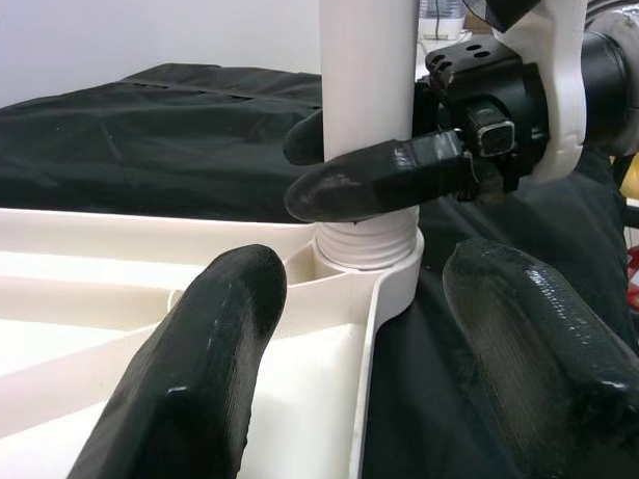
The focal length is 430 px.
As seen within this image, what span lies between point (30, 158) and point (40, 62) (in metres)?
0.130

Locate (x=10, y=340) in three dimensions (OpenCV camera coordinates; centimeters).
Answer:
(-15.4, 5.0, 21.2)

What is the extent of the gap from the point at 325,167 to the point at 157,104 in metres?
0.432

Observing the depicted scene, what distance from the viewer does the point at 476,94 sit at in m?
0.154

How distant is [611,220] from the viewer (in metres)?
0.302

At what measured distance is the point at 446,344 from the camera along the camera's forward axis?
8.28 inches

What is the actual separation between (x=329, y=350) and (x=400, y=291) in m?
0.047

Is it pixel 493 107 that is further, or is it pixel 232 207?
pixel 232 207

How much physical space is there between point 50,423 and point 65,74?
433 mm

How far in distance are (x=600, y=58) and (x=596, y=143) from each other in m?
0.034

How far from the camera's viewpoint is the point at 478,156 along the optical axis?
0.507 ft

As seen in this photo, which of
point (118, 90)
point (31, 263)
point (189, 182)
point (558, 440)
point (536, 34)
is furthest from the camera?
point (118, 90)

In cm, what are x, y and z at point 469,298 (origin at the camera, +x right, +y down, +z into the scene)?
(3.1, 1.2, 8.8)

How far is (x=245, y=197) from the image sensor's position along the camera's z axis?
1.082ft

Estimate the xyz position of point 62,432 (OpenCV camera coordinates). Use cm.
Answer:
(-10.2, 7.7, 16.9)

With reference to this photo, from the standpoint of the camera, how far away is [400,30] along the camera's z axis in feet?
0.504

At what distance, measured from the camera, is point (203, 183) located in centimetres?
34.8

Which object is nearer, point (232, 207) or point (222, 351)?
point (222, 351)

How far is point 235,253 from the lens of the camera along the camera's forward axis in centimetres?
9.5

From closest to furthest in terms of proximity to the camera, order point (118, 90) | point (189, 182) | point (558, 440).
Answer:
1. point (558, 440)
2. point (189, 182)
3. point (118, 90)

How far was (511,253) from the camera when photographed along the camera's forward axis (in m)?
0.081

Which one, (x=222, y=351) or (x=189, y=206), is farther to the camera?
(x=189, y=206)

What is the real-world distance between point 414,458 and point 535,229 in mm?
192
